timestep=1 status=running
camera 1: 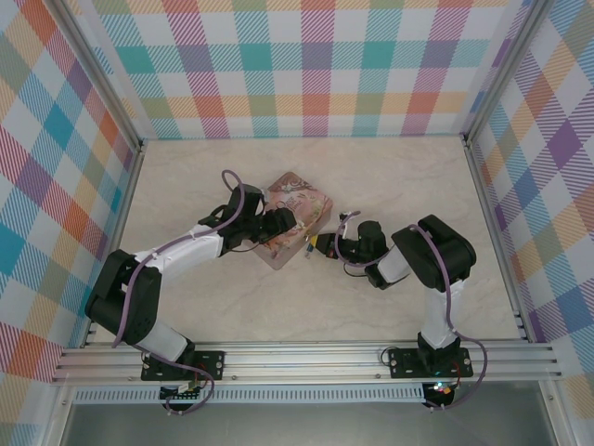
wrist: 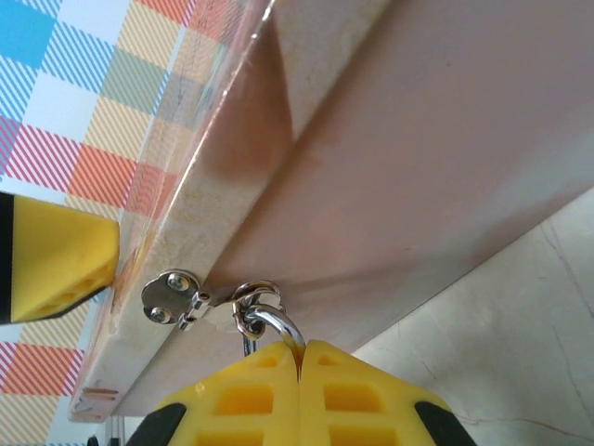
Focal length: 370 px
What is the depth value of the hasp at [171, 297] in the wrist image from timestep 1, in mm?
~91 mm

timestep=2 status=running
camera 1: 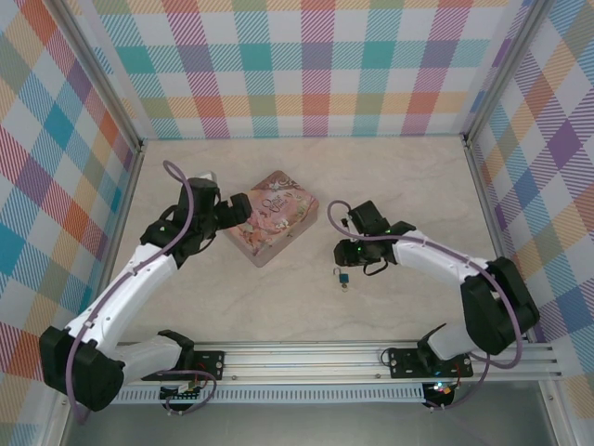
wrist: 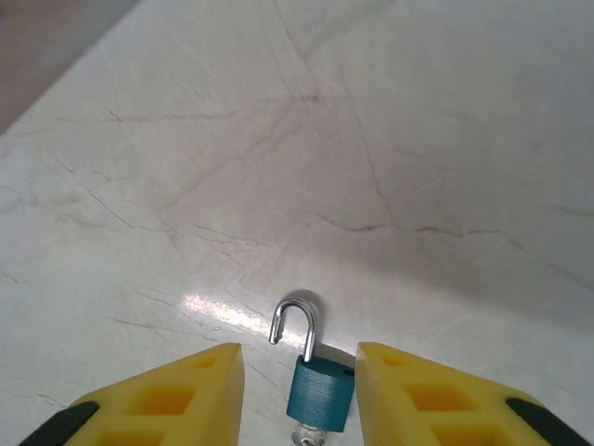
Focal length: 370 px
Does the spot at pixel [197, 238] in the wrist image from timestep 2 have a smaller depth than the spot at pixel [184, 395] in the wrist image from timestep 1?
no

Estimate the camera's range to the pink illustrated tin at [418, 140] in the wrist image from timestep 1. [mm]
~70 mm

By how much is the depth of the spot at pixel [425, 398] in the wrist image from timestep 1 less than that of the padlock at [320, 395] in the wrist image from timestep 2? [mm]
78 mm

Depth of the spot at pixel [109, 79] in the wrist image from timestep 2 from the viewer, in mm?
~171 mm

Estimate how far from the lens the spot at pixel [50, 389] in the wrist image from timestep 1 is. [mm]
~627 mm

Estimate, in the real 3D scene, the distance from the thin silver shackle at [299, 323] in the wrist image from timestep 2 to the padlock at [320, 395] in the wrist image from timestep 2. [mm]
~29 mm

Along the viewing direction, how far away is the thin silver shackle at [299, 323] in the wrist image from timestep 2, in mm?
~153 mm

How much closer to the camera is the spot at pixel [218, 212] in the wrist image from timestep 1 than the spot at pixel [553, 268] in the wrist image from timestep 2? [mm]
49 mm

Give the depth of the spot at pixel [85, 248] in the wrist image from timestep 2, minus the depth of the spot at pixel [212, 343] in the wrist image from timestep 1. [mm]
65 mm

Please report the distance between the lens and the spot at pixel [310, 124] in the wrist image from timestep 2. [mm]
~143 mm

